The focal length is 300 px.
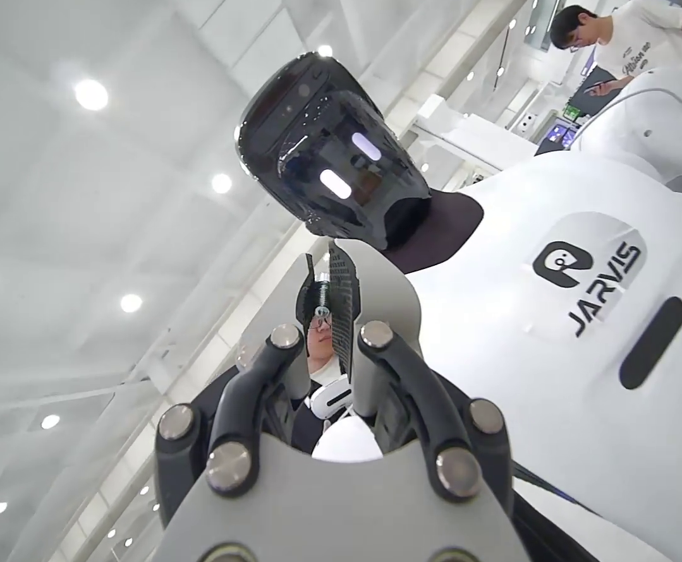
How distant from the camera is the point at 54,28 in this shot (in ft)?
5.663

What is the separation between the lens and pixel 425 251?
31.0 cm

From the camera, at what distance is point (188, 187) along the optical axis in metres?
3.114

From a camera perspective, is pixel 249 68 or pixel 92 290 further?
pixel 92 290

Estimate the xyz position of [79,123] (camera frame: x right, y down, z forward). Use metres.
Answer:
(-1.989, -1.187, 2.176)

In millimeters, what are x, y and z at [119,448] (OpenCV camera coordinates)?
(-3506, 2634, 4806)

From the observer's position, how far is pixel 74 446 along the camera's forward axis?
4161mm

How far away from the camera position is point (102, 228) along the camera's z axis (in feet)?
9.146

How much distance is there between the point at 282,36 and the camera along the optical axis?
109.85 inches

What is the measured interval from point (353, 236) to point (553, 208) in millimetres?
190

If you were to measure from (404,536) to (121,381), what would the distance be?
518.3 cm

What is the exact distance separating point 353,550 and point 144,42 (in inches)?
123.41

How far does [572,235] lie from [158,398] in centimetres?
562.8

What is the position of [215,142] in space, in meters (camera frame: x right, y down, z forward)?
(-1.302, -1.397, 3.013)

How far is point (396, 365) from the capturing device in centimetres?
7.8

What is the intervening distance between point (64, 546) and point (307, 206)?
8004 mm

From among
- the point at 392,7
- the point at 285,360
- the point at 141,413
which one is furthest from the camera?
the point at 141,413

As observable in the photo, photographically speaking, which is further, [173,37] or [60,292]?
[60,292]

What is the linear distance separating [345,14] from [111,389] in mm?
5430

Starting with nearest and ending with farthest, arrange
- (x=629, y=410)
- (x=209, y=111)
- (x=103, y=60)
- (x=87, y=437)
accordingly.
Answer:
(x=629, y=410) → (x=103, y=60) → (x=209, y=111) → (x=87, y=437)

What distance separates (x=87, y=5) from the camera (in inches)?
69.38

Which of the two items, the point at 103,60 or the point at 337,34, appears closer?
the point at 103,60

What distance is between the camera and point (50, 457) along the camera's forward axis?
12.944ft
